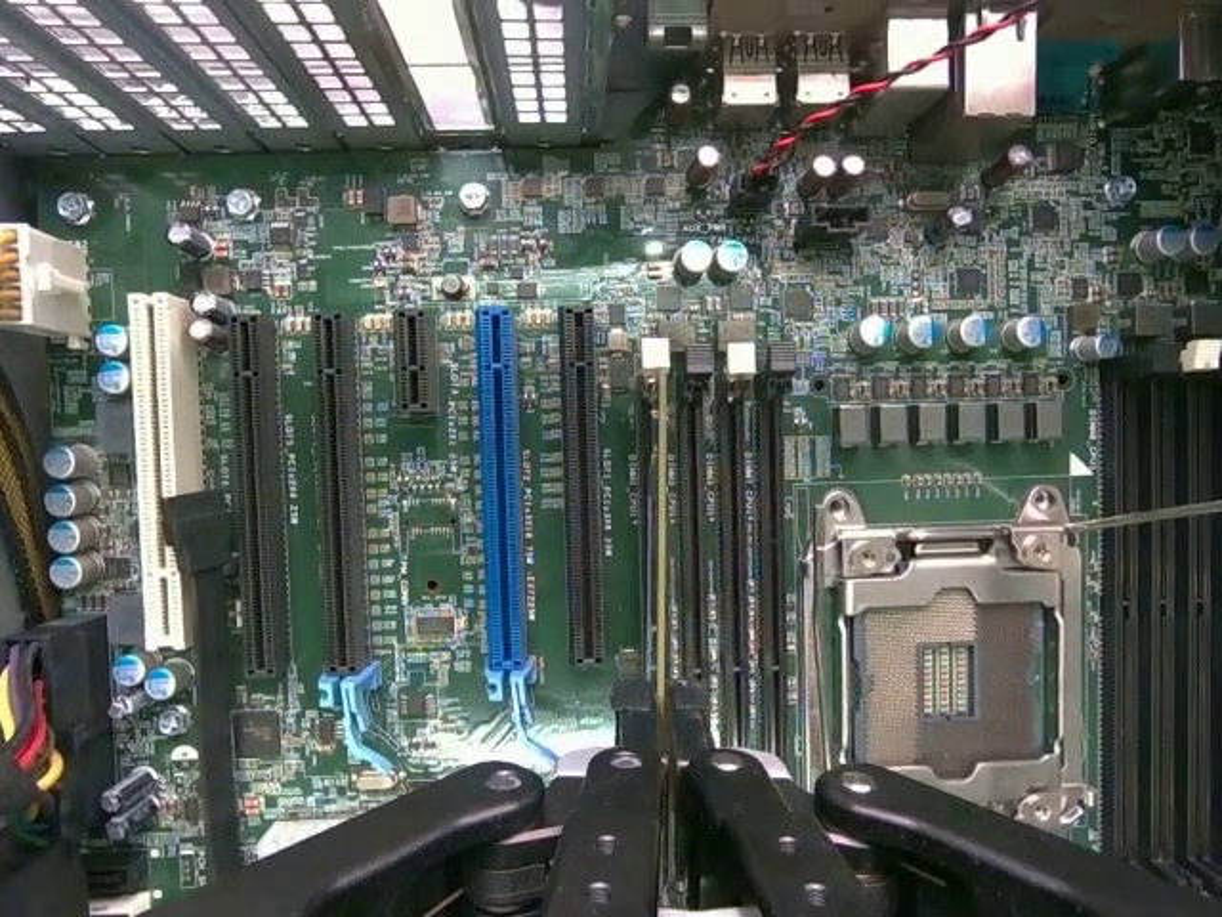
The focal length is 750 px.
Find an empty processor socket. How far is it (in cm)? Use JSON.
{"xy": [944, 660], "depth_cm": 19.8}
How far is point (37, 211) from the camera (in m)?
0.188
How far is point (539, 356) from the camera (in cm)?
19.4
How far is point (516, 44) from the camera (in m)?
0.144
